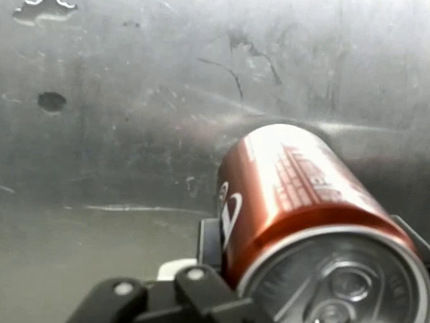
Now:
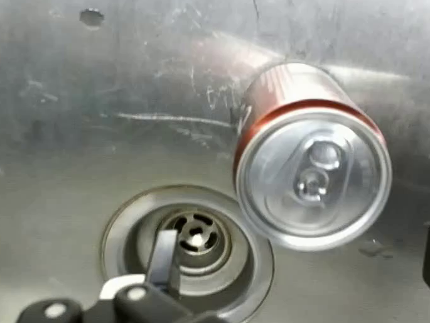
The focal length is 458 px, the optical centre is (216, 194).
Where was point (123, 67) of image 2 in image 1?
[89, 155]
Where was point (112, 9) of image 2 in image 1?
[75, 91]
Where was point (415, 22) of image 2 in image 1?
[420, 99]
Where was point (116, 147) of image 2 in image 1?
[84, 242]
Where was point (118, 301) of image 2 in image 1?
on the gripper
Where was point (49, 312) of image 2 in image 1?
on the gripper
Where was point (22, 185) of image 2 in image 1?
out of view
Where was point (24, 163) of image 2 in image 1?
out of view
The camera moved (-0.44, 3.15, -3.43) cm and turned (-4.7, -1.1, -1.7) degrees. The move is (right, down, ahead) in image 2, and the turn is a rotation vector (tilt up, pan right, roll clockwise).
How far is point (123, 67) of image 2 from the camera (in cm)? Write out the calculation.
In image 1: (89, 155)
Lens distortion: small
Corrected for the turn = (89, 155) rotated by (4.7, 1.1, 1.7) degrees = (99, 113)
Parallax in y = 113 - 67 = 46 px
Pixels from centre = 113 - 194 = -81 px
Depth = (focal length · move down - pixels from centre · move ahead) / parallax = (458 · 3.15 - (-81) · (-3.43)) / 46 = (1442.7 - 277.83) / 46 = 1164.87 / 46 = 25.3 cm
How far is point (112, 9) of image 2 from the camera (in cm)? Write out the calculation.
In image 1: (75, 91)
Lens distortion: small
Corrected for the turn = (75, 91) rotated by (4.7, 1.1, 1.7) degrees = (85, 47)
Parallax in y = 47 - 9 = 38 px
Pixels from centre = 47 - 194 = -147 px
Depth = (focal length · move down - pixels from centre · move ahead) / parallax = (458 · 3.15 - (-147) · (-3.43)) / 38 = (1442.7 - 504.21) / 38 = 938.49 / 38 = 24.7 cm
